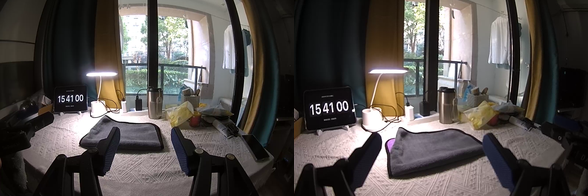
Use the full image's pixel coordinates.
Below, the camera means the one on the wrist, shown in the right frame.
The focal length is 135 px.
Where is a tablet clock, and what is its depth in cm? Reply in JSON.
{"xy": [329, 107], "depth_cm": 46.3}
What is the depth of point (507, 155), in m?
0.076
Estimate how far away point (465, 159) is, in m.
0.353
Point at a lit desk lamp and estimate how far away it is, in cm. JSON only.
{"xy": [372, 116], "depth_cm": 53.8}
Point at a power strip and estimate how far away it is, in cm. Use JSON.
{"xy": [419, 116], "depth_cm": 64.2}
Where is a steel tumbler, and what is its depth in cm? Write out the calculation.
Pixel: (447, 105)
Endpoints: (447, 87), (448, 123)
Span in pixels = √((448 - 447)² + (123 - 87)²) = 36 px
True span ≈ 16.7 cm
Depth = focal length · true span / span in pixels = 135 · 16.7 / 36 = 62.6 cm
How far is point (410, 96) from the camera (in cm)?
242.6
